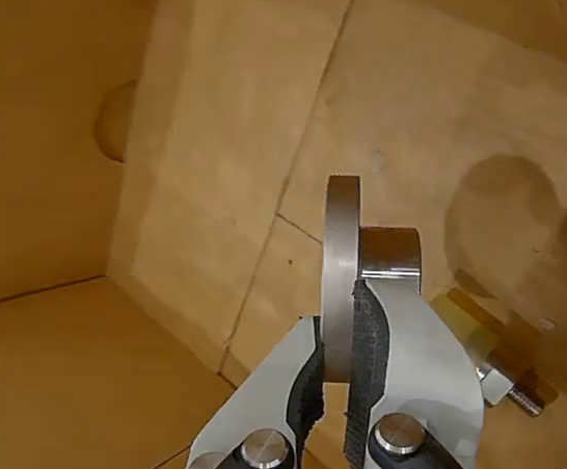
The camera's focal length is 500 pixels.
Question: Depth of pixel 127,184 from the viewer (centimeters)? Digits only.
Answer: 33.4

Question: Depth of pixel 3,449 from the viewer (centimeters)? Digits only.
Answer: 22.8

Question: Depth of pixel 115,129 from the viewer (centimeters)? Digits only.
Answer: 31.4

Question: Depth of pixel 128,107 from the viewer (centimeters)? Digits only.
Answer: 31.5

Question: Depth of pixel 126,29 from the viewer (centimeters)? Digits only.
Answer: 28.9

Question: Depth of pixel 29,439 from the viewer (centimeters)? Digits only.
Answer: 23.7

